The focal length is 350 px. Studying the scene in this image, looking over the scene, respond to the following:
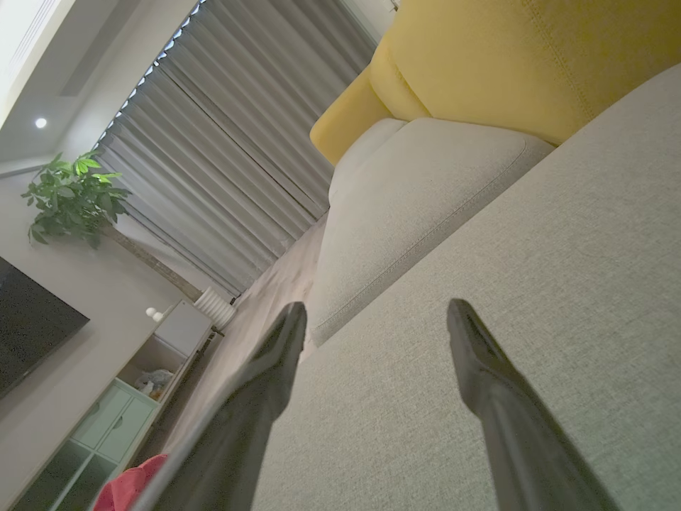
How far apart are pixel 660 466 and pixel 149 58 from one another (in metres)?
4.08

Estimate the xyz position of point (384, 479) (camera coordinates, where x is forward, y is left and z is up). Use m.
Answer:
(0.220, -0.029, -0.149)

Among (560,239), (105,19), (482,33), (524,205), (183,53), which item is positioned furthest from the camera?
(183,53)

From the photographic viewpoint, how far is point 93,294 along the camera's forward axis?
2.92 m

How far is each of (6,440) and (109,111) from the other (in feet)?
9.31

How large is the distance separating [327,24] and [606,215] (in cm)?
355.9

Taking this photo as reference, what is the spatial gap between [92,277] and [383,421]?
11.290ft

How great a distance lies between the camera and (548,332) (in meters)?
0.21

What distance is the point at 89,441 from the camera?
73.05 inches

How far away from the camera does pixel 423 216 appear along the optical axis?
0.61m

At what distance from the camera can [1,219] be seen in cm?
278.6

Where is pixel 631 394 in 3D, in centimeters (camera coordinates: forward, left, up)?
(14.9, -14.0, -6.6)

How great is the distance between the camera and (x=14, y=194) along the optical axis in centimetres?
302.9

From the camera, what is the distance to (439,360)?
26.1cm

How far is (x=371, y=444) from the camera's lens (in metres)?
0.25

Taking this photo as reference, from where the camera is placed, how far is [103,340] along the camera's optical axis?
2.70 metres

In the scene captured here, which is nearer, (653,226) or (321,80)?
(653,226)

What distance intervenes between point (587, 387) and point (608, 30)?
0.49m

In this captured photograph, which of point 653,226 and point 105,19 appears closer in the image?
point 653,226

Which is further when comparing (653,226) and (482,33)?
(482,33)

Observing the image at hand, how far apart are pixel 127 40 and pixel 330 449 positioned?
402.6 centimetres

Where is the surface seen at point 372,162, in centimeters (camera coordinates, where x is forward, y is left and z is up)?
(129.1, -11.9, 33.3)

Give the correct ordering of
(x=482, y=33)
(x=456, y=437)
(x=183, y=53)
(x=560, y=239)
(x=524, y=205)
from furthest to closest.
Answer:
(x=183, y=53), (x=482, y=33), (x=524, y=205), (x=560, y=239), (x=456, y=437)
